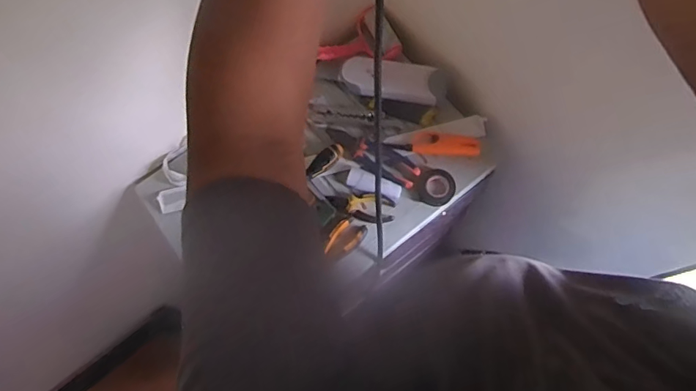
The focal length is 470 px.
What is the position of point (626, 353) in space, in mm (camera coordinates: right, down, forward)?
(157, 89, 268)

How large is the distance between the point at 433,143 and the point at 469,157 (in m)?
0.074

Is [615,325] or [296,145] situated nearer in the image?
[615,325]

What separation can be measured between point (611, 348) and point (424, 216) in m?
0.607

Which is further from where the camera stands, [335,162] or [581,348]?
[335,162]

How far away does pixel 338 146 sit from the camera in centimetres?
89.4

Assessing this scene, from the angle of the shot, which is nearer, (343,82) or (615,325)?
(615,325)

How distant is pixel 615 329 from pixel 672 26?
0.230m

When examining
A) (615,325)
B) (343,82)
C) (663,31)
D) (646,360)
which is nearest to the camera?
(646,360)

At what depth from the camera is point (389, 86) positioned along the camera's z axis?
0.899 metres

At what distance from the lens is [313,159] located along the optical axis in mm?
895

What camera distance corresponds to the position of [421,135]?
921 millimetres

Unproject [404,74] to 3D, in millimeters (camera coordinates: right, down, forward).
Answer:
(108, -230, 898)

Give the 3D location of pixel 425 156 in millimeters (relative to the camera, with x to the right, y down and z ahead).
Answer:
(149, -75, 911)

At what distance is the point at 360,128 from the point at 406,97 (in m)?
0.109

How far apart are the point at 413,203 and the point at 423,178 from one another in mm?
50

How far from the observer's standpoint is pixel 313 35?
1.145ft

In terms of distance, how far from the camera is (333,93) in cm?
95.8

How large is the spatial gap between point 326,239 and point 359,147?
0.184 m

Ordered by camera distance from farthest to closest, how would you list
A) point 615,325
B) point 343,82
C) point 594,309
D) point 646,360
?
point 343,82 → point 594,309 → point 615,325 → point 646,360

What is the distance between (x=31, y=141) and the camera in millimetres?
775

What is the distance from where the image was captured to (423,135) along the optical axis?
922mm

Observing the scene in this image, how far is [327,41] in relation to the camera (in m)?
0.944
